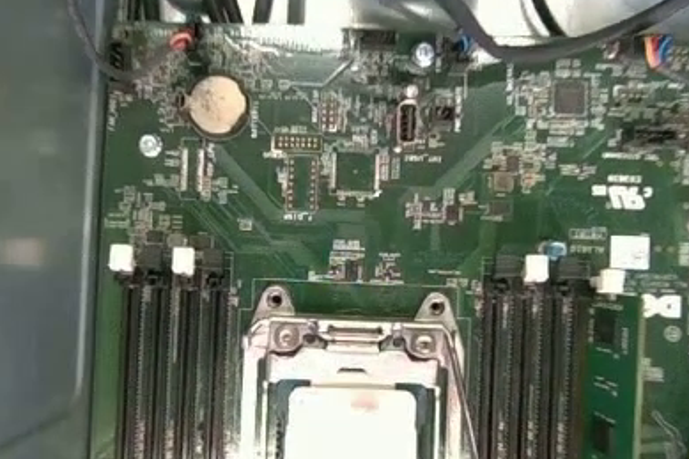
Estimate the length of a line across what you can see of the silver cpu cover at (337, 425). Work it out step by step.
True size ≈ 7.4 cm
Endpoints: (241, 423), (459, 429)
Size in the image = √((459 - 241)² + (429 - 423)²) = 218 px
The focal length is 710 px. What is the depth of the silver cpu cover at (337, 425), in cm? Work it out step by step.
Depth = focal length · true size / size in the image = 710 · 7.4 / 218 = 24.1 cm
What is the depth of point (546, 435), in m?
0.239
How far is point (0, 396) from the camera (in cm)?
18.3
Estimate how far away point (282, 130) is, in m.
0.246
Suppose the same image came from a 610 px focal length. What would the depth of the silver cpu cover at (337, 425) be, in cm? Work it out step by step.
Depth = focal length · true size / size in the image = 610 · 7.4 / 218 = 20.7 cm
